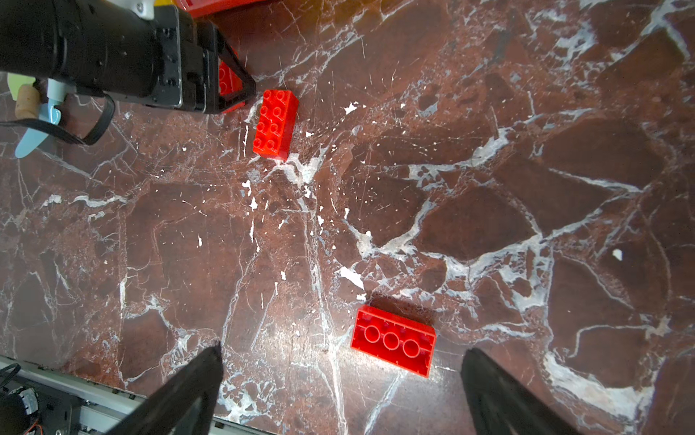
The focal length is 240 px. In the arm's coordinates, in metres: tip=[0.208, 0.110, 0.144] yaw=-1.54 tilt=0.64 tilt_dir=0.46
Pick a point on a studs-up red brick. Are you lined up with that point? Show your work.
Studs-up red brick: at (277, 124)
Where the gripper would land if lowered straight down: (384, 295)
Error right in the picture ≈ -0.101 m
Error up in the picture ≈ 0.154 m
Picture right, in the arm's axes = (cos(yaw), sin(yaw)) = (cos(-1.54), sin(-1.54)) = (0.031, -1.000)
Picture up, in the arm's axes = (-sin(yaw), cos(yaw)) = (1.000, 0.031)
Move = error right × picture right + error up × picture up = -0.101 × (0.031, -1.000) + 0.154 × (1.000, 0.031) = (0.151, 0.106) m
Goal = tip + move = (0.208, 0.110) + (0.151, 0.106) = (0.359, 0.216) m
Distance to move = √(0.151² + 0.106²) = 0.184 m
Lined up (within 0.02 m)? 0.184 ≥ 0.02, so no
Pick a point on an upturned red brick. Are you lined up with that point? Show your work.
Upturned red brick: at (393, 341)
Where the gripper would land if lowered straight down: (384, 295)
Error right in the picture ≈ 0.009 m
Error up in the picture ≈ -0.032 m
Picture right, in the arm's axes = (cos(yaw), sin(yaw)) = (cos(-1.54), sin(-1.54)) = (0.031, -1.000)
Picture up, in the arm's axes = (-sin(yaw), cos(yaw)) = (1.000, 0.031)
Move = error right × picture right + error up × picture up = 0.009 × (0.031, -1.000) + (-0.032) × (1.000, 0.031) = (-0.032, -0.010) m
Goal = tip + move = (0.208, 0.110) + (-0.032, -0.010) = (0.176, 0.100) m
Distance to move = √((-0.032)² + (-0.010)²) = 0.034 m
Lined up (within 0.02 m)? 0.034 ≥ 0.02, so no
